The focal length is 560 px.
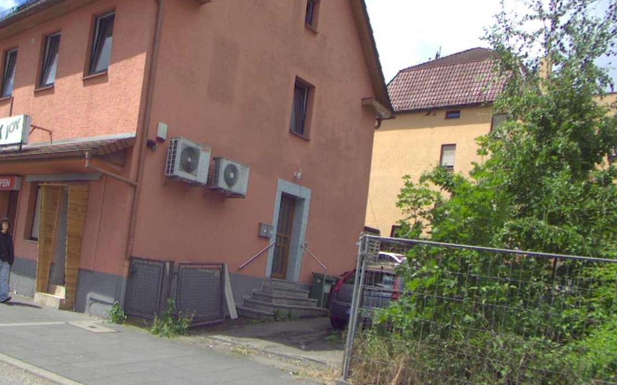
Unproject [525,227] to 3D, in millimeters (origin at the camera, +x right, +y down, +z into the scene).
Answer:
(2880, 476, 8128)

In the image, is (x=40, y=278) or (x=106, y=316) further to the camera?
(x=40, y=278)

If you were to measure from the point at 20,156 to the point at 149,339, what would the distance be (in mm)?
5163

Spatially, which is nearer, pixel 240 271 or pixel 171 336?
pixel 171 336

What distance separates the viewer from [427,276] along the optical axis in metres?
7.71

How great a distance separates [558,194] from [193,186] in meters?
6.46

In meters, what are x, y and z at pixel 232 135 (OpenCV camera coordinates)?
(-1.71, -1.21, 12.57)

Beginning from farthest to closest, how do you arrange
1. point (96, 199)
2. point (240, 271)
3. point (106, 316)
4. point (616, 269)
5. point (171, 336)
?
point (240, 271)
point (96, 199)
point (106, 316)
point (171, 336)
point (616, 269)

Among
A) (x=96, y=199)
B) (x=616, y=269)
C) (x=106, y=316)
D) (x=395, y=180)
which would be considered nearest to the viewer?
(x=616, y=269)

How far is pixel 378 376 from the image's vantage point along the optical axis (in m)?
7.09

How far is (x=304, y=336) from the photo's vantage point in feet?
36.2

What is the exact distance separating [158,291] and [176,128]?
10.6 ft

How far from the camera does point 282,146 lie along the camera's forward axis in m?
14.1

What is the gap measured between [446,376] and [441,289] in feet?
3.40

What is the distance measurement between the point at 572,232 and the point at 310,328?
19.4ft

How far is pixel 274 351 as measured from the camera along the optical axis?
30.0 feet

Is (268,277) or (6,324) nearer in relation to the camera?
(6,324)

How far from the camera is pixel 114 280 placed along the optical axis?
33.0ft

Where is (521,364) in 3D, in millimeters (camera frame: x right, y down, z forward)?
(2365, 1875, 6593)

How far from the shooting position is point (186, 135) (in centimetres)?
1148

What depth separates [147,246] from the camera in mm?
10602

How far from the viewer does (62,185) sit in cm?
1072

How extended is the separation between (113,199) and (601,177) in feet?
26.0
